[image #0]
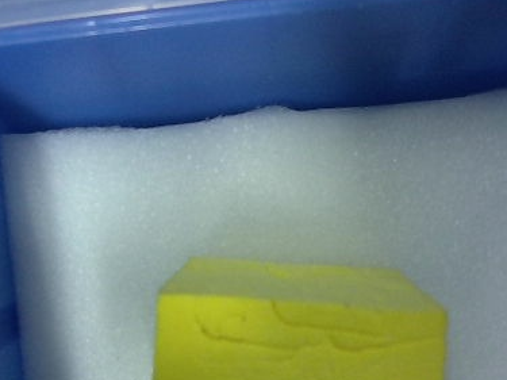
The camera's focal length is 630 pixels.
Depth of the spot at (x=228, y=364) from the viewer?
Approximately 12.8 cm.
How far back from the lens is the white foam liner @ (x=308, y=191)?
Roughly 18.9 cm from the viewpoint.
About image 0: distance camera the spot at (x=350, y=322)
Depth: 12.7 cm.
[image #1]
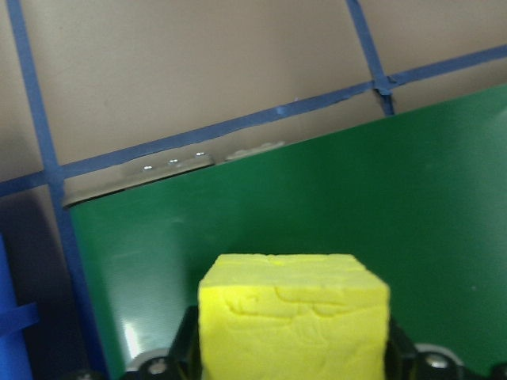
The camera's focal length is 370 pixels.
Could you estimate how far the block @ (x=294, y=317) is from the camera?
Somewhere near 12.6 cm.
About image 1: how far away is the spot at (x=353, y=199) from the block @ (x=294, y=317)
Around 8.4 cm.
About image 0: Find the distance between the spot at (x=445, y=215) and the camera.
Maybe 18.7 cm.
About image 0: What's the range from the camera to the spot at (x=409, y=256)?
The spot at (x=409, y=256) sits about 18.8 cm away.
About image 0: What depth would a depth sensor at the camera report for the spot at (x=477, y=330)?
Depth: 18.8 cm.
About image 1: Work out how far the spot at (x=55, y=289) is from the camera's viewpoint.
Approximately 24.3 cm.
